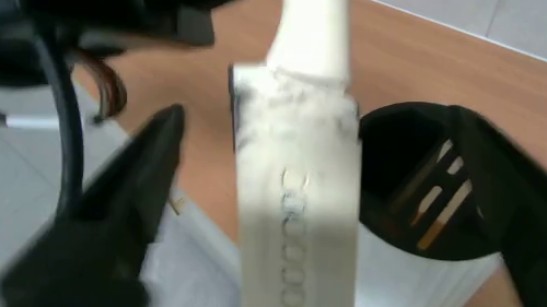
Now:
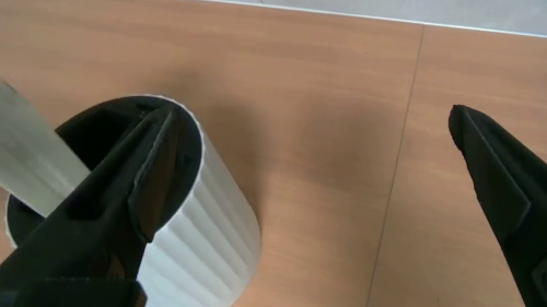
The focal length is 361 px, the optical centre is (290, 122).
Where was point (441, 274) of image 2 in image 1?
out of view
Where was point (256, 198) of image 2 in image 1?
hidden
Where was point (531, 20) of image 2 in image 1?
out of view
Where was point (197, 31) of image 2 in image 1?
[409, 46]
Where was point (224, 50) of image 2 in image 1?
[436, 74]
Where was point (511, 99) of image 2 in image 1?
out of view
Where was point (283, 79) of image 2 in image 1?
[500, 122]
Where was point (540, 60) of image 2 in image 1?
out of view
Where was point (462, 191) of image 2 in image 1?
out of view
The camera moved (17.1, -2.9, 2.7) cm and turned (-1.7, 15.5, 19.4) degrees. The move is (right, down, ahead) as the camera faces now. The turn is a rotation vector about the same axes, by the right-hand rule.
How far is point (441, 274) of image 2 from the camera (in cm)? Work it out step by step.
Same point in image 1: out of view, so can't triangulate
Depth by eye ≈ 40.2 cm
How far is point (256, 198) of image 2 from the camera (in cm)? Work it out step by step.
Same point in image 1: hidden, so can't triangulate
Depth by eye ≈ 49.0 cm
